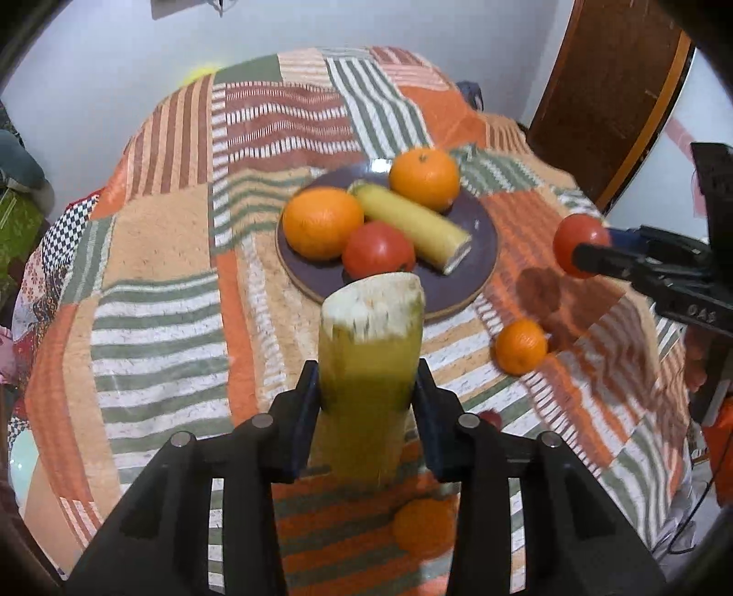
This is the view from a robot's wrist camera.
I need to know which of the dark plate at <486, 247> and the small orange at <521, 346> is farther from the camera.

dark plate

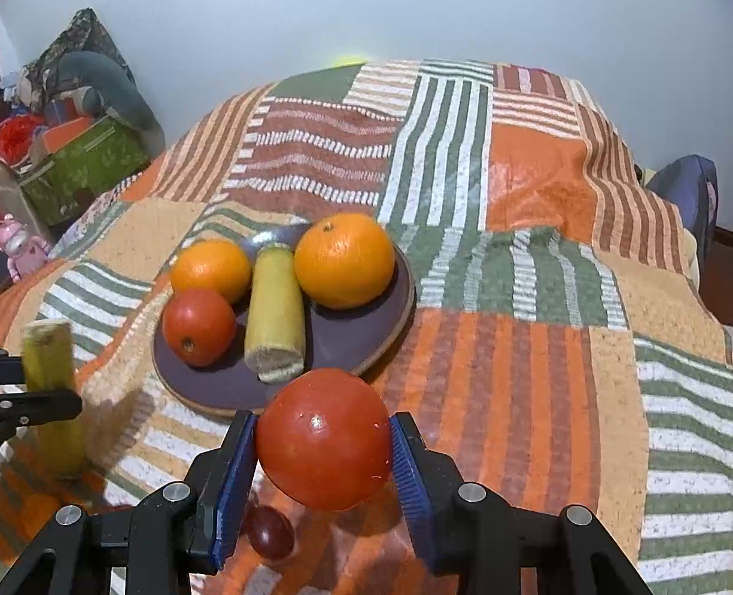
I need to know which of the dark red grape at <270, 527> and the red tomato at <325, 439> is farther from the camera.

dark red grape

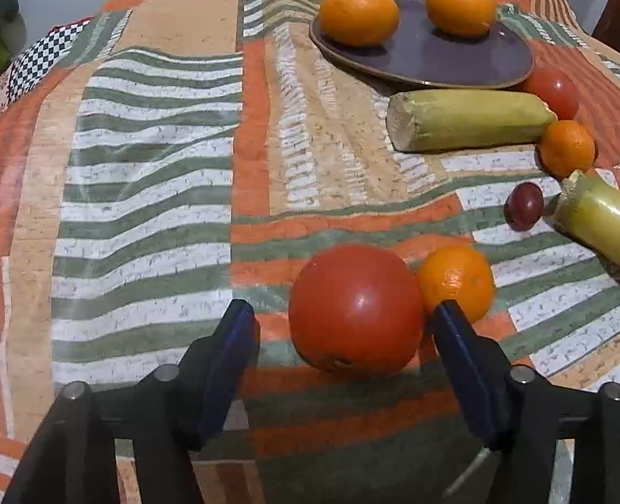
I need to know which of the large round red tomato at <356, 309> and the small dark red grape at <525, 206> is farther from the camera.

small dark red grape

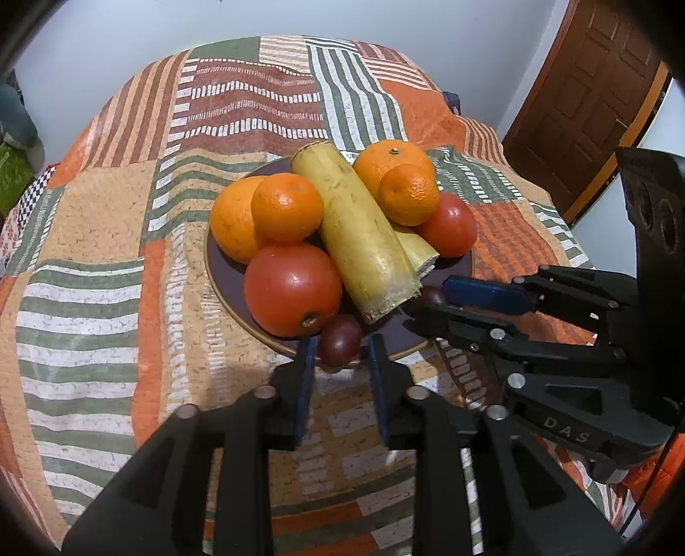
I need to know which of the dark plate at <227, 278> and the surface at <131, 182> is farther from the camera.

surface at <131, 182>

